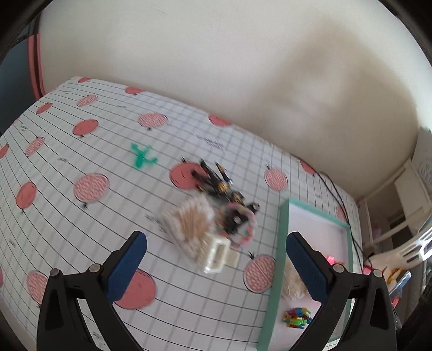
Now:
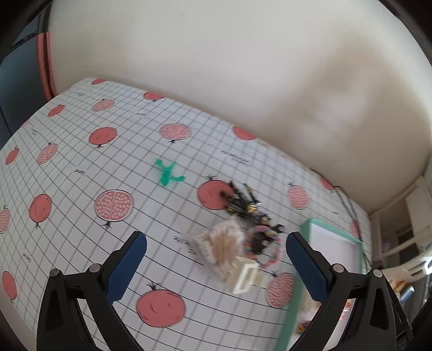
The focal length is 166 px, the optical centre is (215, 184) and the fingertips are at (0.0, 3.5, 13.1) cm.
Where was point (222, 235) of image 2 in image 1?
[191, 211]
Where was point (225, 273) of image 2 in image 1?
[194, 250]
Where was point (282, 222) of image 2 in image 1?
[257, 202]
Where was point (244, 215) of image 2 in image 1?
[216, 194]
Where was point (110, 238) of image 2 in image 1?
[86, 218]
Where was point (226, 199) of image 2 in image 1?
[197, 178]
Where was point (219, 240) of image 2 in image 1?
[188, 216]
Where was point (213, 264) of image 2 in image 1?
[182, 241]
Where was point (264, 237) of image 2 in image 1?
[237, 215]
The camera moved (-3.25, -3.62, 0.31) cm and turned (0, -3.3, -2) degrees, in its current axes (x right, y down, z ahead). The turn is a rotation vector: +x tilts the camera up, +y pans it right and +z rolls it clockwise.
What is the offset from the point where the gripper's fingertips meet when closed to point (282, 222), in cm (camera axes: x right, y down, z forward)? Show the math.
Same point in image 1: (257, 202)
Lens distortion: too large to triangulate
Estimated depth ~ 30.7 cm
Right of the camera ~ 13.5 cm
Down from the camera ~ 7.6 cm
From the fingertips = (right, down, depth) - fingertips = (13.5, 7.6, 30.7) - (0.0, 3.5, 13.1) = (13.5, 4.1, 17.6) cm
Between the fingers? no
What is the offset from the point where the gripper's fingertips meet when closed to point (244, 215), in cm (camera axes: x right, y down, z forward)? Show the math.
Same point in image 1: (216, 194)
Lens distortion: small
Corrected for the turn = (216, 194) rotated by (0, 3.3, 2) degrees = (225, 194)
Parallax in y = 194 - 215 = -21 px
Pixels from centre = 194 - 184 = 10 px
Depth = (focal length * move down - pixels from centre * move ahead) / parallax = (166 * (-3.62) - 10 * 0.31) / (-21) = (-600.92 - 3.1) / (-21) = -604.02 / (-21) = 28.8 cm
Right of the camera ~ 5.3 cm
Down from the camera ~ 5.5 cm
From the fingertips = (right, down, depth) - fingertips = (5.3, 5.5, 28.8) - (0.0, 3.5, 13.1) = (5.3, 2.0, 15.7) cm
Between the fingers? no
